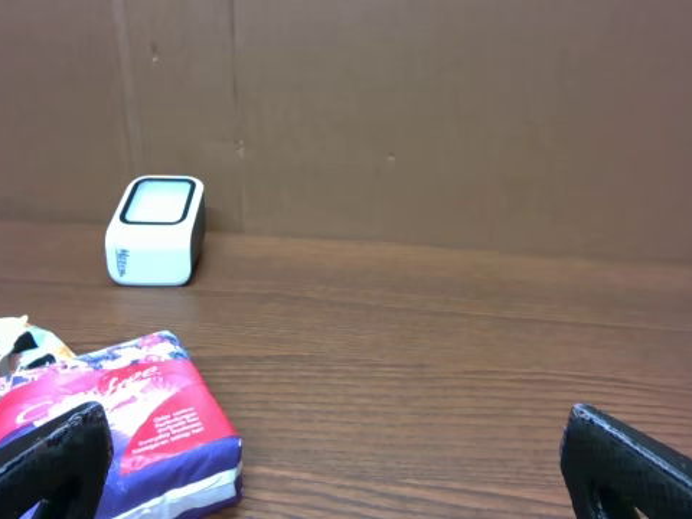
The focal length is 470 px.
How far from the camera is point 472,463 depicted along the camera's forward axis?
0.316 m

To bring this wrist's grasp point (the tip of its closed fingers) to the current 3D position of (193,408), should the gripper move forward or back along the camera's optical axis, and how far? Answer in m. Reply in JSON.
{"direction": "forward", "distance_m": 0.175}

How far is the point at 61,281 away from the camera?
50.1cm

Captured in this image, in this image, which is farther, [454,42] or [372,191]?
[372,191]

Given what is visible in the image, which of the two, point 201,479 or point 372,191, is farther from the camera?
point 372,191

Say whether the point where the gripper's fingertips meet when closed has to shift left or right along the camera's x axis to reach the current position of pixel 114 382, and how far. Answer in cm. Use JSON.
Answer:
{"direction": "left", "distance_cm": 13.9}

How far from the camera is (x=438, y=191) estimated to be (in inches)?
24.15

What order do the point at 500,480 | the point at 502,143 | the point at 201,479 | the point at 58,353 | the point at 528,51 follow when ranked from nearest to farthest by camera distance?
the point at 201,479
the point at 500,480
the point at 58,353
the point at 528,51
the point at 502,143

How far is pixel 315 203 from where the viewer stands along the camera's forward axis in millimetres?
631

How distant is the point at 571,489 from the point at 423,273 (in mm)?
476

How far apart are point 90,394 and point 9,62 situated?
20.43 inches

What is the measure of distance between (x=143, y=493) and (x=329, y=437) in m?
0.130

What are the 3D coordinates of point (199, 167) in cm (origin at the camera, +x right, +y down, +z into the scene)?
(-19.5, -12.2, 61.7)

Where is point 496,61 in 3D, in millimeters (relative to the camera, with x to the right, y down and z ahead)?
(173, -229, 541)

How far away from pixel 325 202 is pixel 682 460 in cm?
57.5

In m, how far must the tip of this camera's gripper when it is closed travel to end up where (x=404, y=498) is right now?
0.227

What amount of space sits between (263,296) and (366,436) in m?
0.212

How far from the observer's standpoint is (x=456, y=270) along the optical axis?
1.899ft

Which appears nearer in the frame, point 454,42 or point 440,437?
point 440,437

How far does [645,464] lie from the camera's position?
7.1 centimetres

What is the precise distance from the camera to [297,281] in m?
0.530

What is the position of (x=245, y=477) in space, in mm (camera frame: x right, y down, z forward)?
(-64, 138, 294)

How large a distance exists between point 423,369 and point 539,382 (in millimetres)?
97

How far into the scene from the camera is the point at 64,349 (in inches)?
13.37

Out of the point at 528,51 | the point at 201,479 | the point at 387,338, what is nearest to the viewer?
the point at 201,479

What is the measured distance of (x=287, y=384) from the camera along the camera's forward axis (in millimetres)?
376

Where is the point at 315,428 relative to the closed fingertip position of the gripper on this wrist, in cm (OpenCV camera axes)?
(-2.0, 8.7, 24.0)
